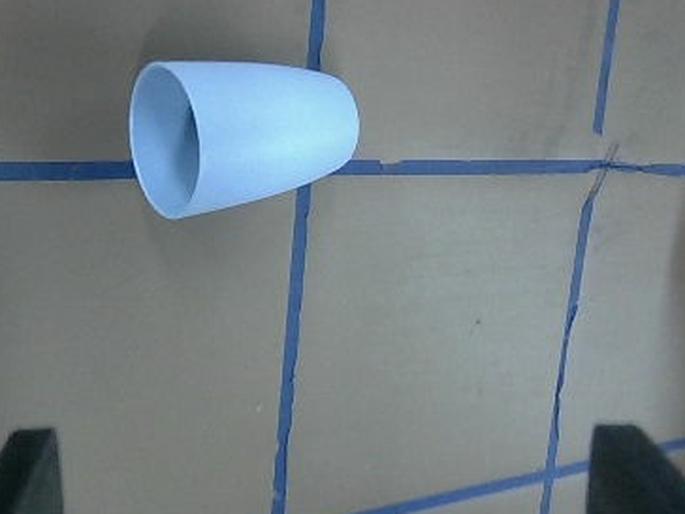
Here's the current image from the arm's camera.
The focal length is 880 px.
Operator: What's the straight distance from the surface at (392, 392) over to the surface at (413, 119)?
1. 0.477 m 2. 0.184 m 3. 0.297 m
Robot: 2
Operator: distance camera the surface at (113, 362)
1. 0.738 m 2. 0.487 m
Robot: 2
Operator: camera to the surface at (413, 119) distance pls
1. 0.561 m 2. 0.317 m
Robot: 1
